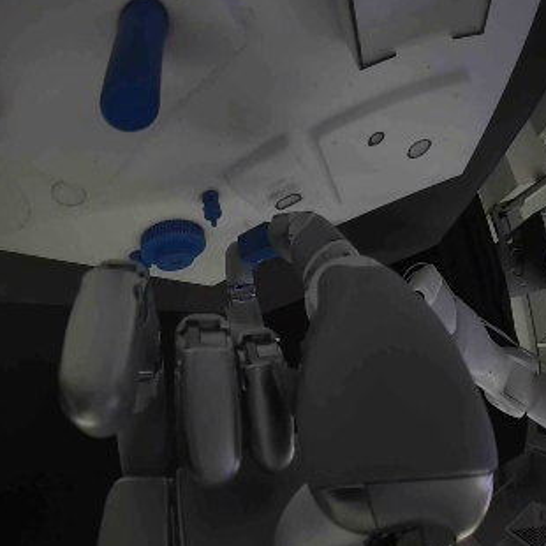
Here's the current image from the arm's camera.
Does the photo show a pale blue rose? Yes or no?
No
Locate a small blue peg and estimate the distance from the camera (mm).
x=210, y=199, 179 mm
How much farther away does the point at x=367, y=208 sit than the point at x=368, y=106, in mm? Roughly is fine.
Approximately 135 mm
